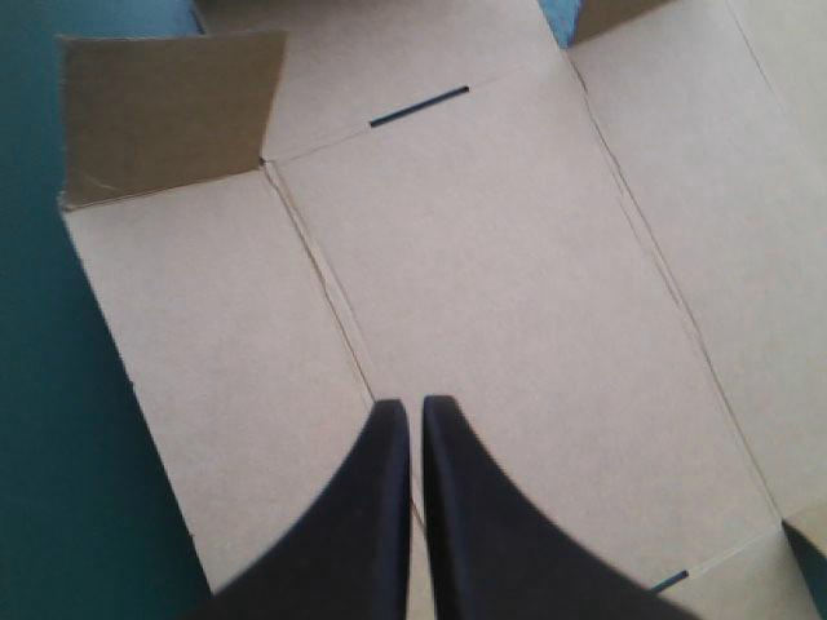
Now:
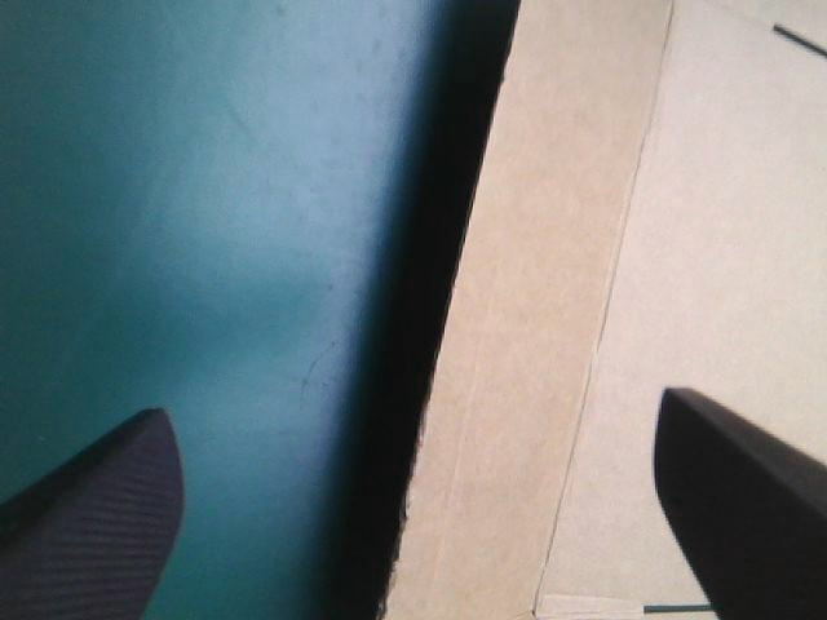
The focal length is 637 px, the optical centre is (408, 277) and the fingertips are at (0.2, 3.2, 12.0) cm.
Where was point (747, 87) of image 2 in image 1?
[382, 182]
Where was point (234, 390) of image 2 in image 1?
out of view
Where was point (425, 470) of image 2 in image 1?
out of view
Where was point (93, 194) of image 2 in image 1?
out of view
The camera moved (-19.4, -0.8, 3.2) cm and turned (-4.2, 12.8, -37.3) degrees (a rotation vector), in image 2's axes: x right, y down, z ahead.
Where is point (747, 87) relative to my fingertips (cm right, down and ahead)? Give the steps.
Same point in image 1: (382, 182)
Lens distortion: small
Corrected for the turn = (382, 182) rotated by (4.2, -12.8, 37.3) degrees = (326, 92)
Shift in x = 326 - 747 = -421 px
Pixels from centre = 326 - 408 = -82 px
Depth = (focal length * move right - pixels from centre * move ahead) / shift = (637 * (-19.4) - (-82) * 3.2) / (-421) = (-12357.8 - (-262.4)) / (-421) = -12095.4 / (-421) = 28.7 cm
Right of the camera ~ 15.1 cm
Down from the camera ~ -8.5 cm
Offset = (right, down, depth) - fingertips = (15.1, -8.5, 28.7) - (0.2, 3.2, 12.0) = (14.9, -11.7, 16.7) cm
Between the fingers? no
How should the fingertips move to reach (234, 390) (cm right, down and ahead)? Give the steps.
Same point in image 1: out of view, so can't triangulate
Depth ~ 21.6 cm
Right of the camera = (x - centre x) * depth / focal length = (234 - 408) * 21.6 / 637 = -5.9 cm
Down from the camera = (y - centre y) * depth / focal length = (390 - 277) * 21.6 / 637 = 3.8 cm
Offset = (right, down, depth) - fingertips = (-5.9, 3.8, 21.6) - (0.2, 3.2, 12.0) = (-6.1, 0.6, 9.6) cm
Between the fingers? no
